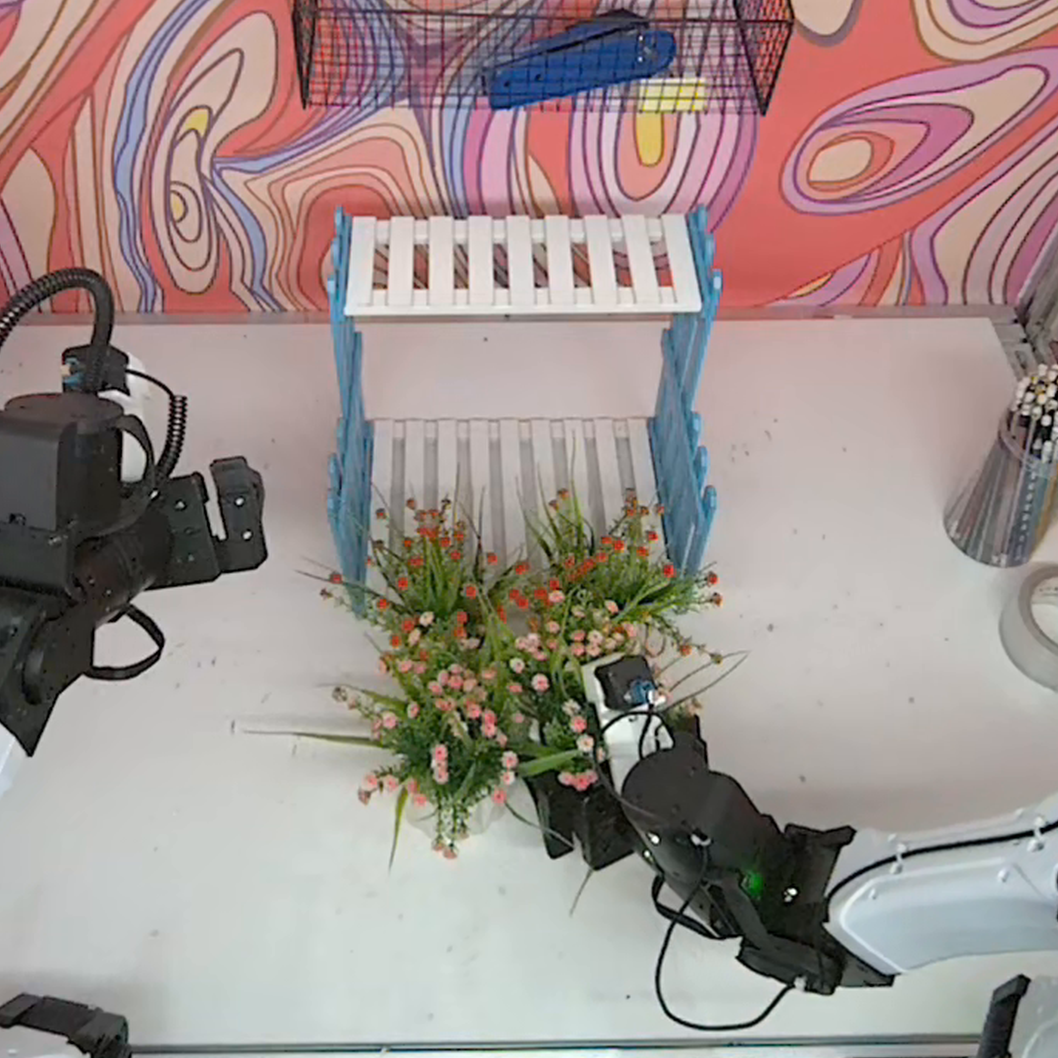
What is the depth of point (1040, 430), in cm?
91.0
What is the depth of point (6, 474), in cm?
52.7
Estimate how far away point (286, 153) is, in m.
1.11
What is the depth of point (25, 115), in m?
1.07
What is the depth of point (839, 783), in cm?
89.6
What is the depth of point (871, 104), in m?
1.08
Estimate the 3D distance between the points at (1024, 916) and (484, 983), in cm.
42.4
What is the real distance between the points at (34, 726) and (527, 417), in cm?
68.3
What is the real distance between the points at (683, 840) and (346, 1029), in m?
0.31
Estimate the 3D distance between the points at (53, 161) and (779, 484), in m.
0.78
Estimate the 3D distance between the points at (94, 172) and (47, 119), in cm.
6.9
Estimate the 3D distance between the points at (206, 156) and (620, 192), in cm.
41.6
